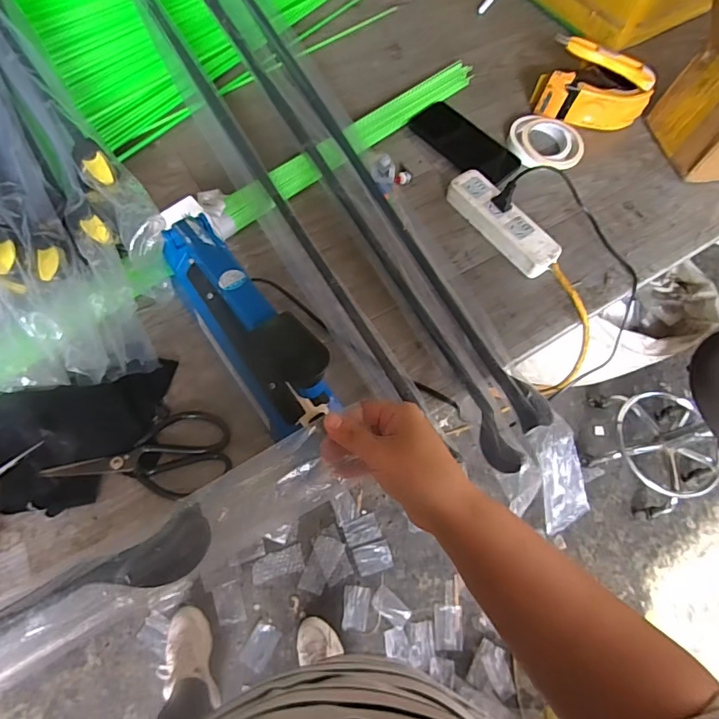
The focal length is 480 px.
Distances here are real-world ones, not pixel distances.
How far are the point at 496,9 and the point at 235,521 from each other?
116.5cm

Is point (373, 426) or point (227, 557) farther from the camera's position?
point (227, 557)

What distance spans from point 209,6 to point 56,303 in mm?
532

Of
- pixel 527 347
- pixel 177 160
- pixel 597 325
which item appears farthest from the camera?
pixel 597 325

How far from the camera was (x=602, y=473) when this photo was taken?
1.24 m

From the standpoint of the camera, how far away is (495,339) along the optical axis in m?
0.56

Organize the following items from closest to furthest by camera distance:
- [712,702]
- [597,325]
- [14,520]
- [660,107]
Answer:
[712,702], [14,520], [660,107], [597,325]

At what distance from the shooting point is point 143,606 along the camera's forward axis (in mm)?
1080

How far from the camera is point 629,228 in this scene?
0.66 m

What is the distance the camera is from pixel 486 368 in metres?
0.55

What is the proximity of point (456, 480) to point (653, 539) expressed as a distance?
1140 mm

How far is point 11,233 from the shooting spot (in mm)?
466

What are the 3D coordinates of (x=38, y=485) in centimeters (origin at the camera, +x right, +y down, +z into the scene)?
(-30.8, 12.2, 45.8)

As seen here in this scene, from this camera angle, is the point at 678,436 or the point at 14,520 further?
the point at 678,436

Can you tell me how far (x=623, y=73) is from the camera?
2.252 ft

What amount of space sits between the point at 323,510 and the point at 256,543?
0.17 meters

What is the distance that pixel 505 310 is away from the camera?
0.60m

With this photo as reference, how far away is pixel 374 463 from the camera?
1.108ft

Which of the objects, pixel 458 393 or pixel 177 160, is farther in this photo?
pixel 177 160

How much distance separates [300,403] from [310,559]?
2.767 ft

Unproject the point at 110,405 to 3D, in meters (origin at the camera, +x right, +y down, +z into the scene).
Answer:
(-0.259, 0.048, 0.495)

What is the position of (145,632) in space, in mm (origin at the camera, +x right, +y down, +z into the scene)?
(-481, 613, 1069)

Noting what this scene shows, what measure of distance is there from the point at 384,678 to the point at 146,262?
17.61 inches
